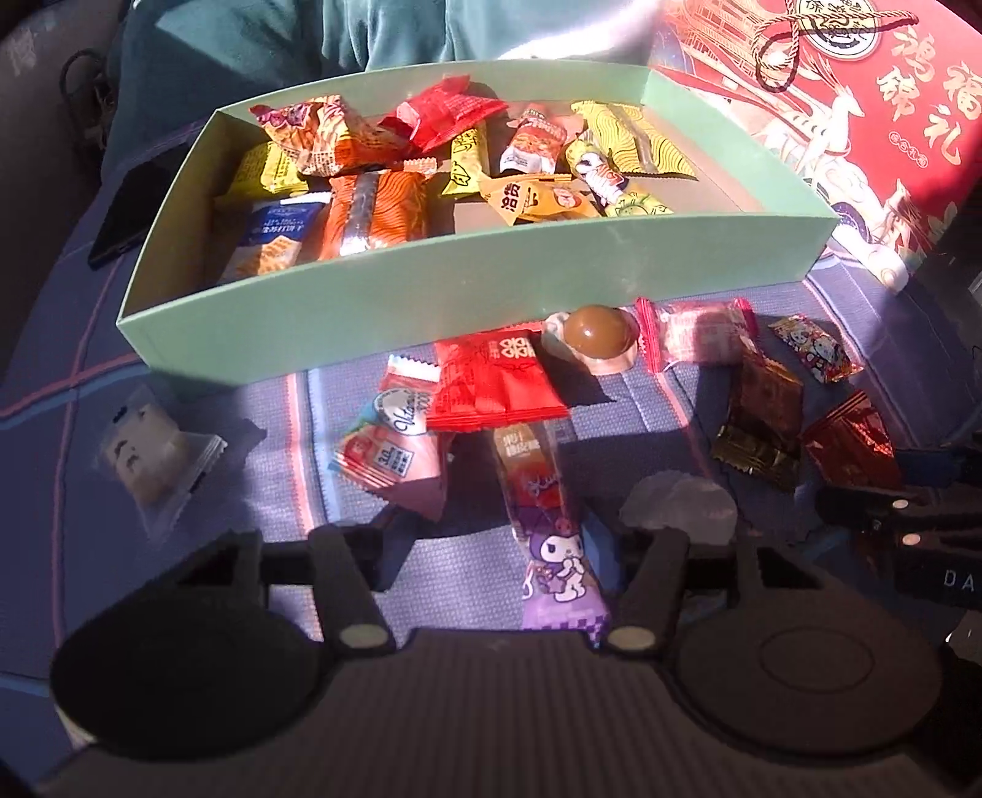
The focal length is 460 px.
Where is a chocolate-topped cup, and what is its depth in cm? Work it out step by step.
Location: (598, 331)
Edges: (598, 305), (598, 359)
Size in the image = 359 - 305 = 54 px
Physical size ≈ 2.5 cm
Depth = focal length * physical size / size in the image = 460 * 2.5 / 54 = 21.3 cm
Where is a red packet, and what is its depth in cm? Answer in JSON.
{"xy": [850, 447], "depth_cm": 16.5}
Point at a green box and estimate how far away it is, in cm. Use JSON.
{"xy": [312, 314], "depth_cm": 16.7}
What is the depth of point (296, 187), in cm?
24.7
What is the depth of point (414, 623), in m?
0.142
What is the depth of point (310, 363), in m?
0.190
